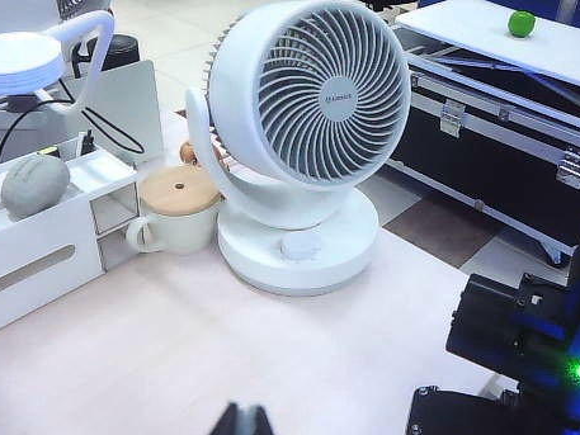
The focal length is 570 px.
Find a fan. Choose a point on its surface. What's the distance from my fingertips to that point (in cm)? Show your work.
Where the fingertips would meet: pixel (245, 414), depth ≈ 9.5 cm
Fan: pixel (309, 103), depth ≈ 57.5 cm
Forward = object depth − fingertip depth = 57.5 − 9.5 = 48.0 cm
Right of the fingertips ≈ 1.7 cm
Down from the fingertips ≈ -11.9 cm
Straight-line distance = √(forward² + right² + down²) = √(48.0² + 1.7² + (-11.9)²) = 49.5 cm
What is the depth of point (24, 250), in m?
0.61
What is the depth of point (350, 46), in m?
0.58
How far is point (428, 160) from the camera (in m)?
2.04
